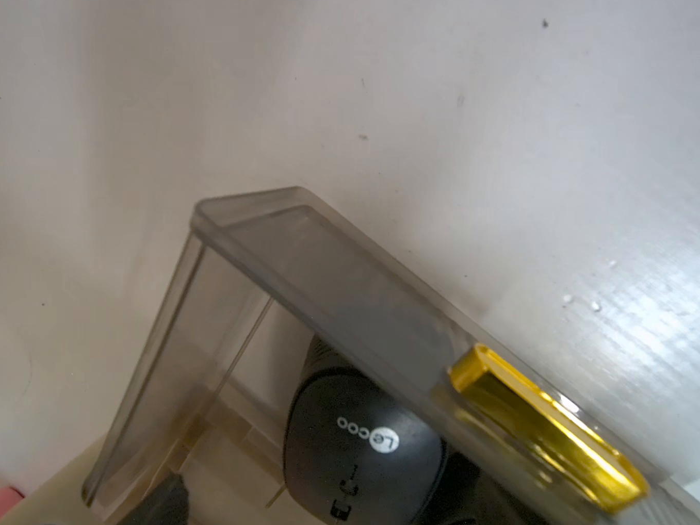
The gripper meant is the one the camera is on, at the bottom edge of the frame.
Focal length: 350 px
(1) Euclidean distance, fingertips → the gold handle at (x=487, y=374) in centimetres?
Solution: Estimated at 5.2 centimetres.
